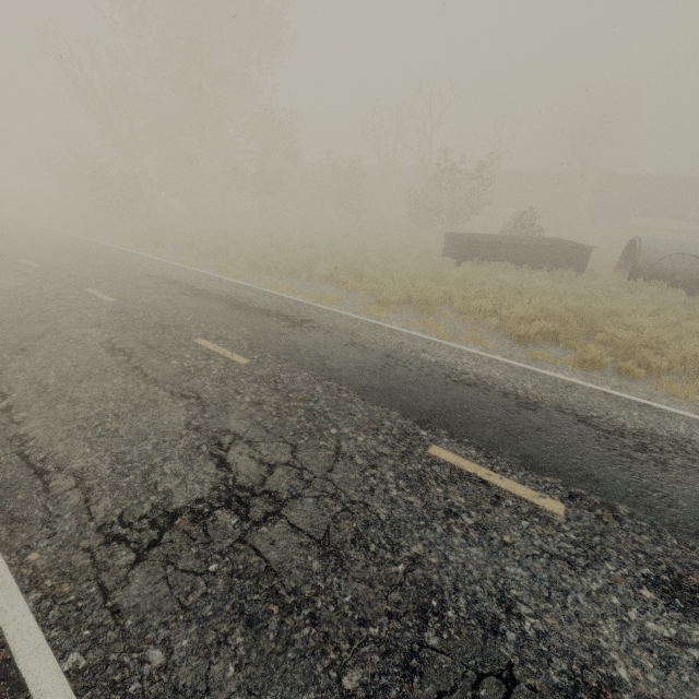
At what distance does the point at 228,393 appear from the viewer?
529 centimetres

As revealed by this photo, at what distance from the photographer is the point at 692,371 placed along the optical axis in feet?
24.1

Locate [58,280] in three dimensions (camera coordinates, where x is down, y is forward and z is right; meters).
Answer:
(-1.99, 10.01, -8.33)

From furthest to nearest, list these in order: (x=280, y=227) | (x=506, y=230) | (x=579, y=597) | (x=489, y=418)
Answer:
(x=280, y=227) → (x=506, y=230) → (x=489, y=418) → (x=579, y=597)

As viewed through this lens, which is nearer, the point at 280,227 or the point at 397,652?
the point at 397,652

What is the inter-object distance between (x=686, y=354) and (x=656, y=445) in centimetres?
405

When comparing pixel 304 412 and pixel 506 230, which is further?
pixel 506 230

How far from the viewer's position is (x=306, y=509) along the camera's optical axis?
3.53 meters

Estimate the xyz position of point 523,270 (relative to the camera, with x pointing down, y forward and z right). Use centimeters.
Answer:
(-339, 1498, 747)

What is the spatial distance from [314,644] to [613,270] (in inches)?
750

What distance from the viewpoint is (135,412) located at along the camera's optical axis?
4.81 meters

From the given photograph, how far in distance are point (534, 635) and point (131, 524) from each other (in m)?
3.56

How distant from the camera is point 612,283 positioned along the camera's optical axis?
46.2 feet

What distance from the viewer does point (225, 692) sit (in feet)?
7.52

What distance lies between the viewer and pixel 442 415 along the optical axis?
5074 mm

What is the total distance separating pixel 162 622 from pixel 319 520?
142 cm

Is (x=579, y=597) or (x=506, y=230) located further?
(x=506, y=230)

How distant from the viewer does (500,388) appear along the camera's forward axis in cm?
595

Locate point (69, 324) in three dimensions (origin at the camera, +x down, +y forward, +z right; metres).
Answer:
(-0.51, 7.27, -5.83)

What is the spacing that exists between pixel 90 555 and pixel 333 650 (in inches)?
89.0

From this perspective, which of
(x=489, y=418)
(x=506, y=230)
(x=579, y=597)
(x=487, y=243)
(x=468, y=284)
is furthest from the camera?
(x=506, y=230)
